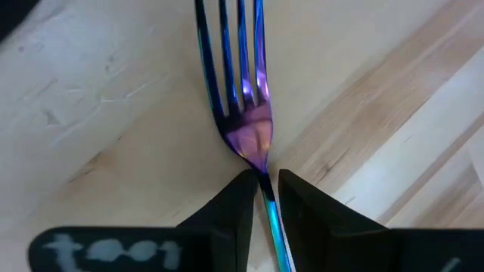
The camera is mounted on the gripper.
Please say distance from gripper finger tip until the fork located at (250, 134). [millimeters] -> My estimate: 30 mm.
